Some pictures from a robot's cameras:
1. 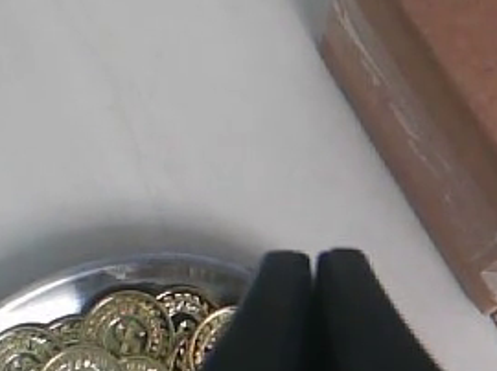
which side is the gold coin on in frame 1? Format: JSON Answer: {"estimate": "left"}
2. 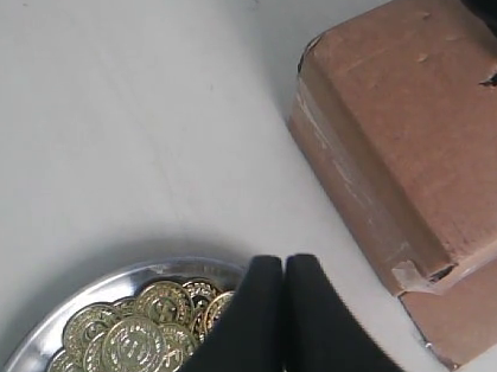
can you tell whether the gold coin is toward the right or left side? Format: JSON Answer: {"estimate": "left"}
